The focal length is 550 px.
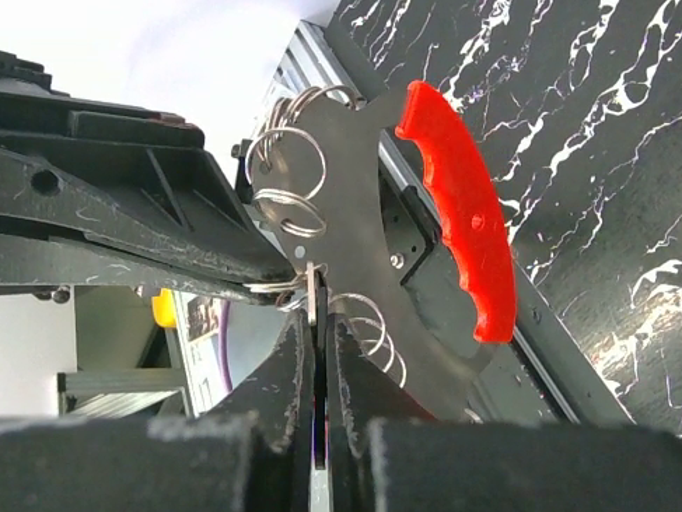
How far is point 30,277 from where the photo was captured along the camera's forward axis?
17.5 centimetres

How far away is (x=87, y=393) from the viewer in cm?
221.2

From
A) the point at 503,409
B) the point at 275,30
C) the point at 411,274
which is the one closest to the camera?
the point at 503,409

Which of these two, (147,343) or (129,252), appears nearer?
(129,252)

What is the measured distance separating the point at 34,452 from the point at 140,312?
350.5 cm

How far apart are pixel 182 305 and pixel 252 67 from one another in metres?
0.461

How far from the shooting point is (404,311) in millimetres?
184

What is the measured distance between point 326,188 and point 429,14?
1.397 ft

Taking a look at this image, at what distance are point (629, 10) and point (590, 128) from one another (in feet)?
0.256

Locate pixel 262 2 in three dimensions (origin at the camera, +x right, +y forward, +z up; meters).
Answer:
(-0.099, 0.683, 0.321)

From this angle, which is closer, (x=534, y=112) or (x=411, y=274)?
(x=534, y=112)

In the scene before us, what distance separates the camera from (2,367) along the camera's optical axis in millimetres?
2098

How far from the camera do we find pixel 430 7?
51.7cm

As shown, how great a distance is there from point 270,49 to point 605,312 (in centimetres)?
56.6

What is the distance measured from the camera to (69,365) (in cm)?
229.2

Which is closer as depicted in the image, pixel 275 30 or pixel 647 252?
pixel 647 252

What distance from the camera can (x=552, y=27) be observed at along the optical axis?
40.6 cm

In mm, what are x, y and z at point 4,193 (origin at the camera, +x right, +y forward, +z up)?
(-103, 164, 19)

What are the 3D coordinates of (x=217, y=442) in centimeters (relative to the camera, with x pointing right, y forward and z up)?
(-0.9, 3.9, -1.3)

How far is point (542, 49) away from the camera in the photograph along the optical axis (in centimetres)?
41.1

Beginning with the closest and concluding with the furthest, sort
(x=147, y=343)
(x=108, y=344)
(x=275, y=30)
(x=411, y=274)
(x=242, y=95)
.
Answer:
(x=411, y=274) → (x=275, y=30) → (x=242, y=95) → (x=108, y=344) → (x=147, y=343)

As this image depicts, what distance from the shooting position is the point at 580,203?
1.236 feet

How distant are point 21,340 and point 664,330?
2446 millimetres
